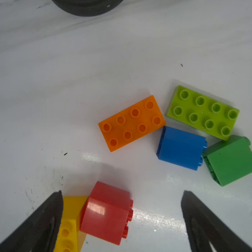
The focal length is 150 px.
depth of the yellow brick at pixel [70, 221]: 12.9 cm.
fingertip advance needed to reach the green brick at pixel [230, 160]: 4.4 cm.
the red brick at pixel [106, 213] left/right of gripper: Left.
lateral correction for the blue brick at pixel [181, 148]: Right.
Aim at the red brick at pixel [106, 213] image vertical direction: Down.
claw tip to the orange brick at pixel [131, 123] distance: 7.1 cm.
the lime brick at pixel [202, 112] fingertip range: 10.6 cm.
